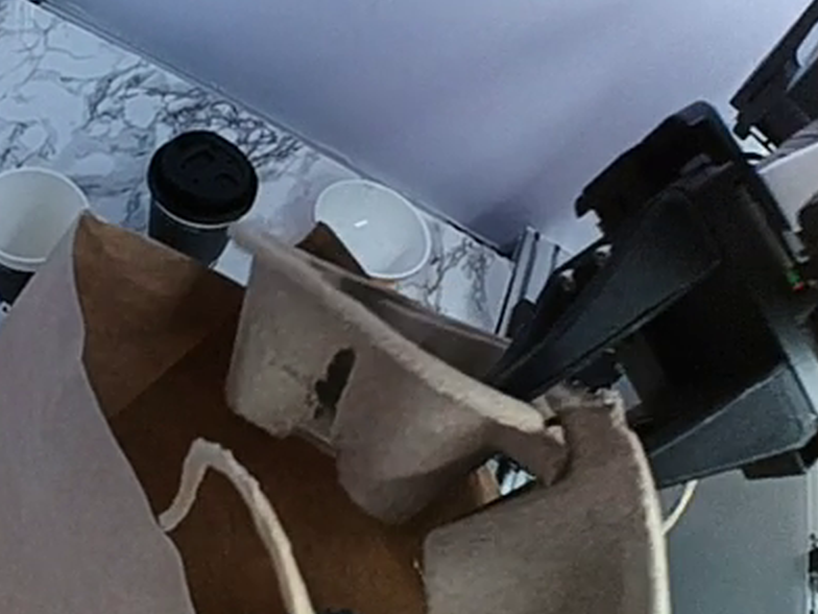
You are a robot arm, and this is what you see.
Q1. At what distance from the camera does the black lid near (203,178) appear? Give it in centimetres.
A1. The camera is 53.9 centimetres from the black lid near (203,178).

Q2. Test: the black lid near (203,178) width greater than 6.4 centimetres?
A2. yes

